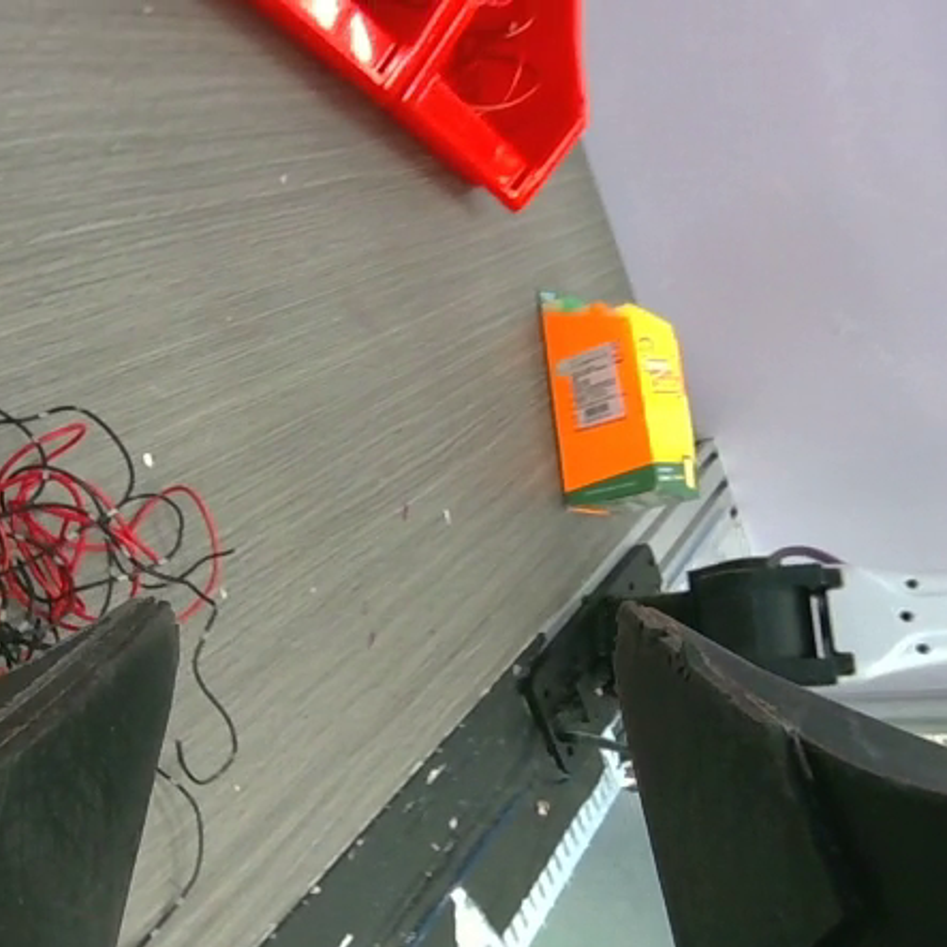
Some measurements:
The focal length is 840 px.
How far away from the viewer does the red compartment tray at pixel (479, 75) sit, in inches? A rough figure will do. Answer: 22
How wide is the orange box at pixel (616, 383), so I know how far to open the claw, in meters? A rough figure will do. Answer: 0.09
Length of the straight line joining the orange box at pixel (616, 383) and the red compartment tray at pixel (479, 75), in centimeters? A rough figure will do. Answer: 22
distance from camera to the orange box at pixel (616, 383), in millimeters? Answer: 540
